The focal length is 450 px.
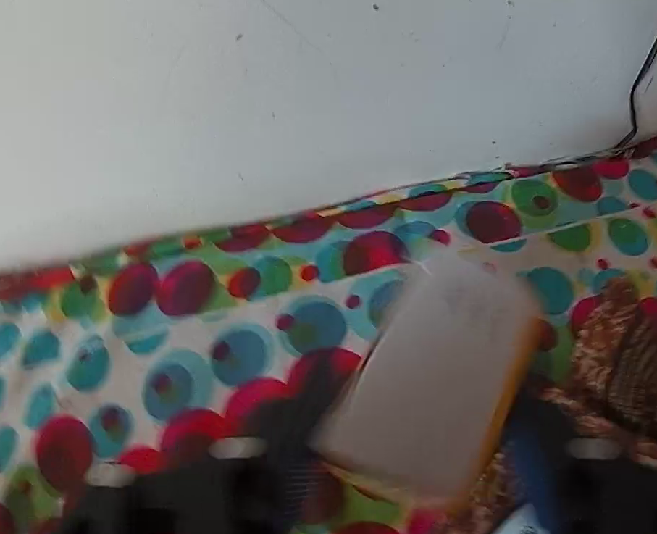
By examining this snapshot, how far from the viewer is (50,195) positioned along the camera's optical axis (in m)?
0.18

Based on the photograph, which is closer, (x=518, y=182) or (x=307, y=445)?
(x=307, y=445)

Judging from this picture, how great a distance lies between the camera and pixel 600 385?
10.7 cm

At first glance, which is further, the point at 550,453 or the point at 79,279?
the point at 79,279

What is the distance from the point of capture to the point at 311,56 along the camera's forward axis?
0.506ft

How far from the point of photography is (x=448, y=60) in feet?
0.53

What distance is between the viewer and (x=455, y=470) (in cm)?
7.8

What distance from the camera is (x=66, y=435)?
168 millimetres

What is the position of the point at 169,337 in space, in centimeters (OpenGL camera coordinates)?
(-7.3, -3.2, -19.1)

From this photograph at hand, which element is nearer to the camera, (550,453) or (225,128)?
(550,453)

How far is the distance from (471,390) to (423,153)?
0.489 ft

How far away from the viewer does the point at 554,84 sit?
0.18m

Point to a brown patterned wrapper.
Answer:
(654, 381)

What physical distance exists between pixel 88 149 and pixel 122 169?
19mm

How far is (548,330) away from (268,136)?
145mm

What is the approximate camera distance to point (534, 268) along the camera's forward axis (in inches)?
7.37

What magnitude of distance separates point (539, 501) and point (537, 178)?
188 millimetres

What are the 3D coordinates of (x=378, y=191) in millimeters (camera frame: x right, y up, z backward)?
(25, 38, -222)
